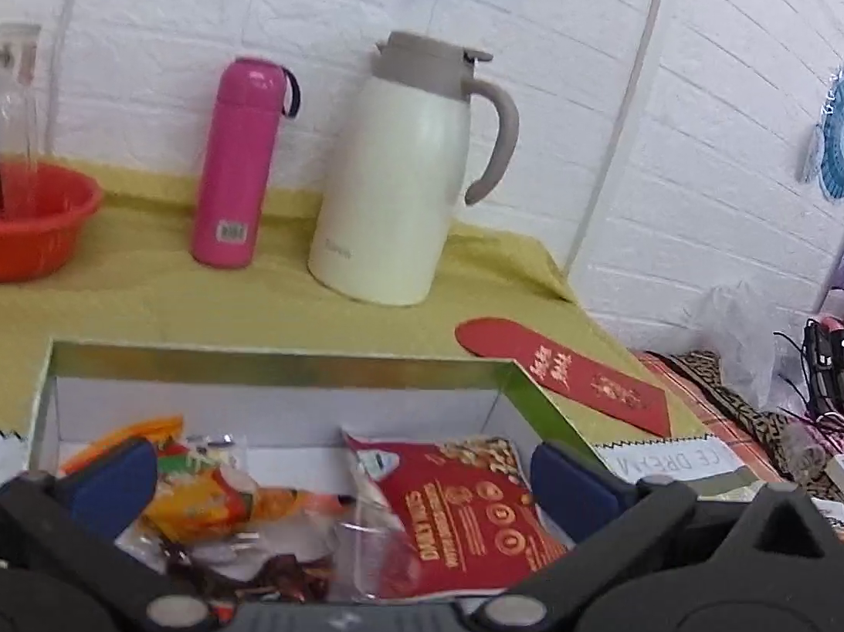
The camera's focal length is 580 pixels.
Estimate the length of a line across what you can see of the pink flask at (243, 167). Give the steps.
Real span ≈ 19.8 cm
Edge pixels: (221, 267), (267, 61)
Apparent span = √((267 - 221)² + (267 - 61)²) = 211 px
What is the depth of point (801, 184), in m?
0.828
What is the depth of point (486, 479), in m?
0.312
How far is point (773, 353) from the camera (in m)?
0.751
